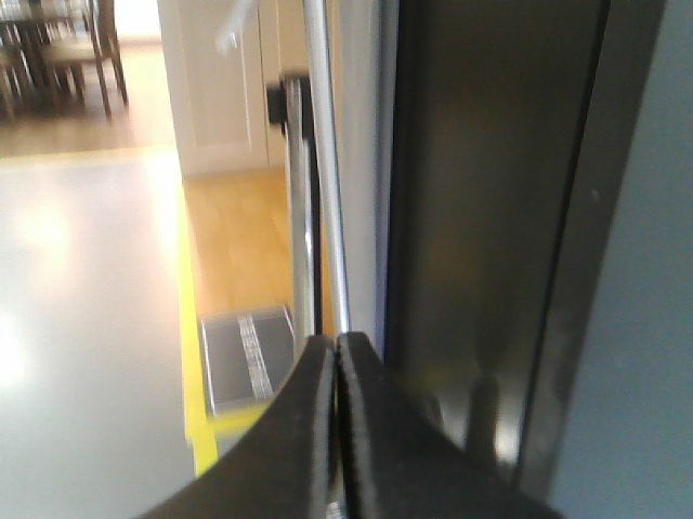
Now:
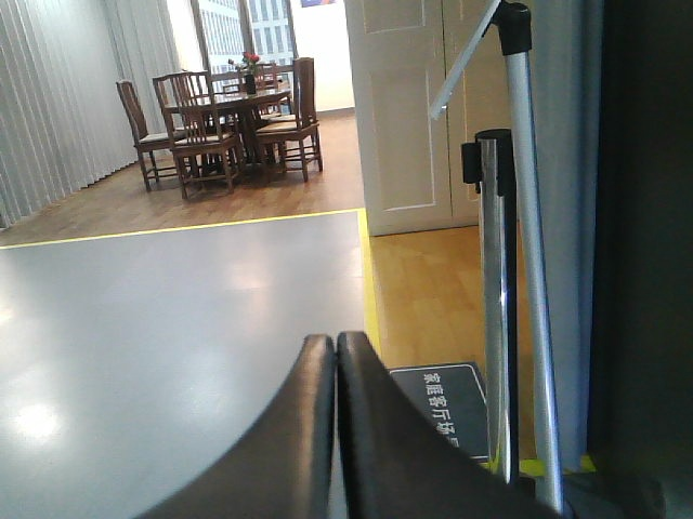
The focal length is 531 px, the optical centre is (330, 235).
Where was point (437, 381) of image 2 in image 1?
[250, 322]
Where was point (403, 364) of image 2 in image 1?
[217, 310]
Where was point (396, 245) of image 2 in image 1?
[211, 188]
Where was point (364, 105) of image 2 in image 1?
[172, 34]
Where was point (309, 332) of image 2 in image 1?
[113, 283]
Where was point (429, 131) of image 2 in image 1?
[243, 68]
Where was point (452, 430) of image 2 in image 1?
[263, 368]
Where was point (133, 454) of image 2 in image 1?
out of view
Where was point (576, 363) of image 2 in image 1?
[374, 299]
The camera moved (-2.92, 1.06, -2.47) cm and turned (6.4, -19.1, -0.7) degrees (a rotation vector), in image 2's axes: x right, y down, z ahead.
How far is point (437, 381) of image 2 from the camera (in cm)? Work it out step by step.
Same point in image 1: (250, 322)
Lens distortion: small
With the camera's turn undone = (250, 322) rotated by (-6.4, 19.1, 0.7) degrees = (428, 386)
Disparity in x = 428 - 437 = -9 px, too small to triangulate
Depth: about 165.3 cm
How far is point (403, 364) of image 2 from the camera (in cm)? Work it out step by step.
Same point in image 1: (217, 310)
Lens distortion: small
With the camera's turn undone = (217, 310) rotated by (-6.4, 19.1, 0.7) degrees = (394, 370)
Disparity in x = 394 - 403 = -9 px, too small to triangulate
Depth: about 178.6 cm
